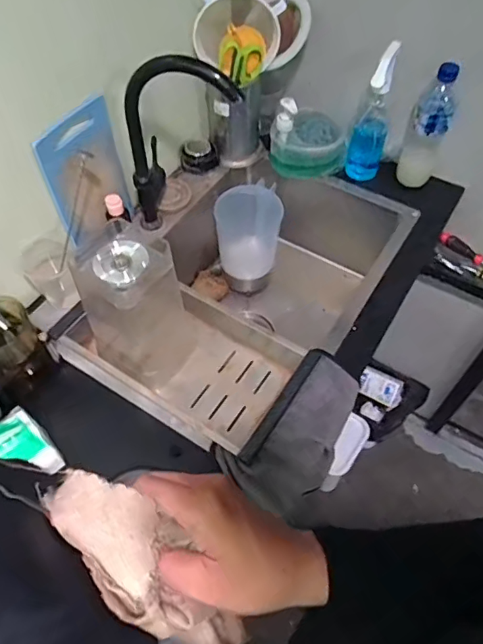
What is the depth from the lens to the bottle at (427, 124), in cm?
87.7
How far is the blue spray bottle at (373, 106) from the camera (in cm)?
88.8
